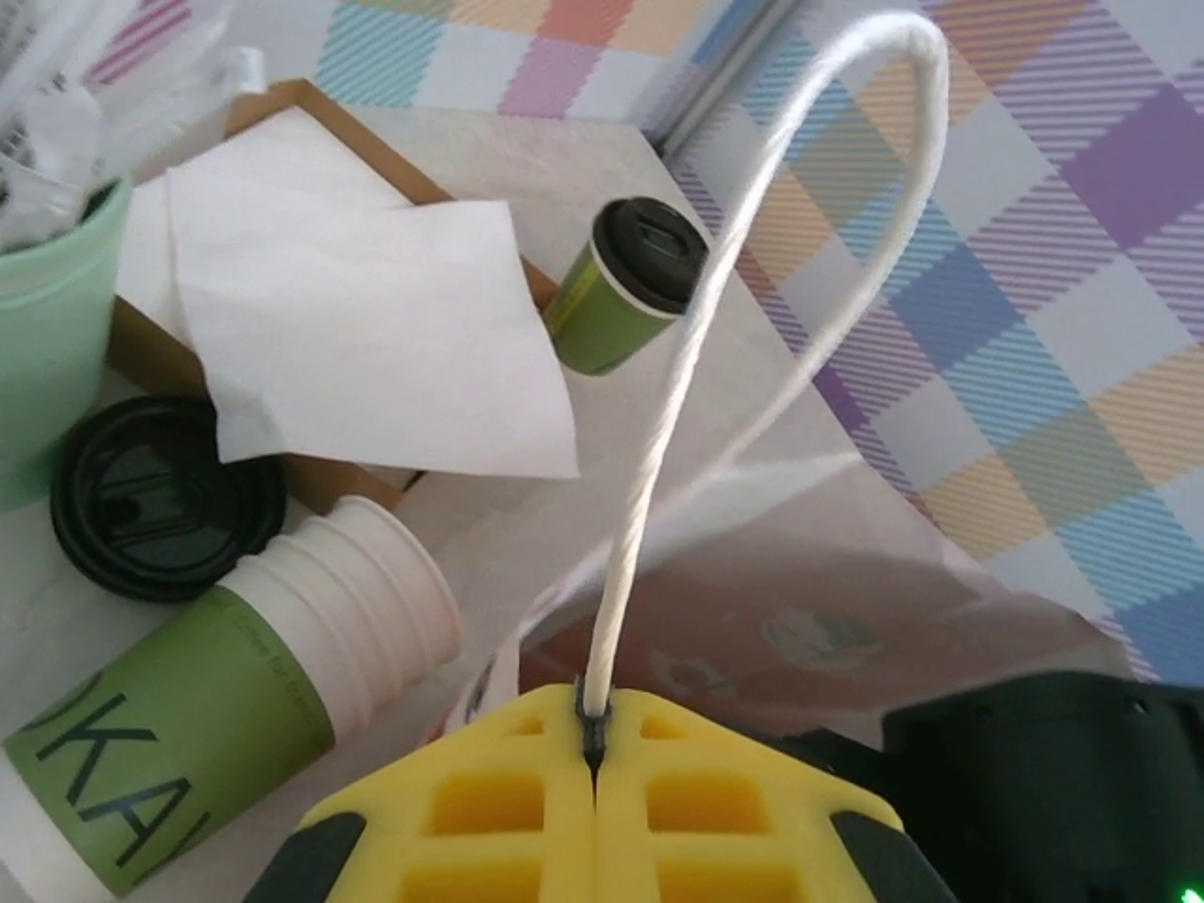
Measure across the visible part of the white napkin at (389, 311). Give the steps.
Real size ≈ 19.5 cm
Edges: (180, 300), (539, 320)
Apparent size = √((539 - 180)² + (320 - 300)²) = 360 px
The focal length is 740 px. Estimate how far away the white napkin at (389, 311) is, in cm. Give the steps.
Depth = focal length × real size / apparent size = 740 × 19.5 / 360 = 40.1 cm
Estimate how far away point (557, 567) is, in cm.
44.5
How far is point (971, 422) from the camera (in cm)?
70.3
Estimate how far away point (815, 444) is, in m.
0.67
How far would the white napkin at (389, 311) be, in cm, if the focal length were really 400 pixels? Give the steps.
Depth = focal length × real size / apparent size = 400 × 19.5 / 360 = 21.7 cm
